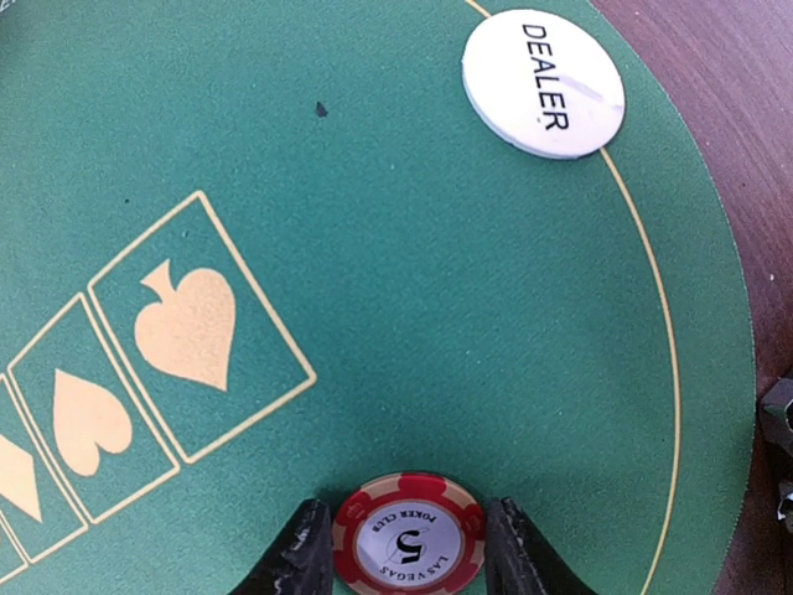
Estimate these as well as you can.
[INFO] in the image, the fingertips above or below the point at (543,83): below
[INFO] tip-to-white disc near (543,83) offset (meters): right: 0.036, up: 0.099, forward: 0.049
